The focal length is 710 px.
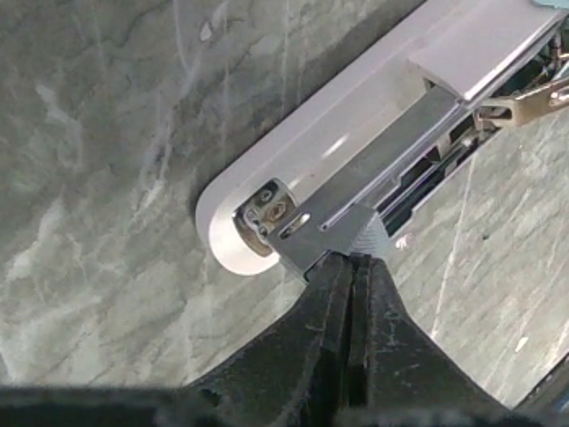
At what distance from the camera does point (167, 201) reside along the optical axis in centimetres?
15.6

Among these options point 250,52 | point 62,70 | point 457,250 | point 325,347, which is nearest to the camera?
point 325,347

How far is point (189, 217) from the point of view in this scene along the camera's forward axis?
16.2cm

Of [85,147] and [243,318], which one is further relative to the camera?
[243,318]

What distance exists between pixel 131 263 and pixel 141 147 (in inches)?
1.16

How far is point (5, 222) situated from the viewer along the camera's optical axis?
5.37 inches

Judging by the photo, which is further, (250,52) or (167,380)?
(167,380)

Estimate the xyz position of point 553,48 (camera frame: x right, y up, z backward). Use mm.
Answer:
(63, 39, -158)

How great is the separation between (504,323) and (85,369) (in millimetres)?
210

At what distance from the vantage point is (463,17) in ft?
0.527

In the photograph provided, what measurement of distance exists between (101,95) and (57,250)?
34 mm

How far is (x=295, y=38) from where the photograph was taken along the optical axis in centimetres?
15.1

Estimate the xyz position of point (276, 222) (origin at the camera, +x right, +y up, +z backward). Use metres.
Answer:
(-0.001, -0.002, -0.154)

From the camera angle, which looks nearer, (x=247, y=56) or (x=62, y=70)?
(x=62, y=70)

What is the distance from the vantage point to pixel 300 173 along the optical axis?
0.515 ft

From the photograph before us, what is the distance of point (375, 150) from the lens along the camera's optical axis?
0.503ft

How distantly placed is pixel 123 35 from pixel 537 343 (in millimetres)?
306

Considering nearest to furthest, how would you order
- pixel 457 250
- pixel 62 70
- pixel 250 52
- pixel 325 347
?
pixel 325 347
pixel 62 70
pixel 250 52
pixel 457 250

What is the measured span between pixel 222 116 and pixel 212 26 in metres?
0.021

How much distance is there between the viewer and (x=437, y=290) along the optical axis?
258 mm

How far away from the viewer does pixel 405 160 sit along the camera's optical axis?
5.94 inches

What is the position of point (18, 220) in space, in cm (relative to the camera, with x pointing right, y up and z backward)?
(-4.8, -0.1, -13.8)
